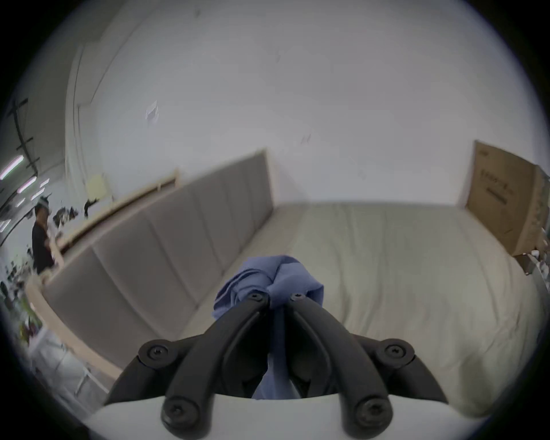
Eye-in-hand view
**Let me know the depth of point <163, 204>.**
around 13.5in

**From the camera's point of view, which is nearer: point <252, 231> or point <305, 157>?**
point <252, 231>

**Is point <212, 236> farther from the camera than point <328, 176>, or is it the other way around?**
point <328, 176>

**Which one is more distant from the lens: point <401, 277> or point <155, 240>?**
point <401, 277>

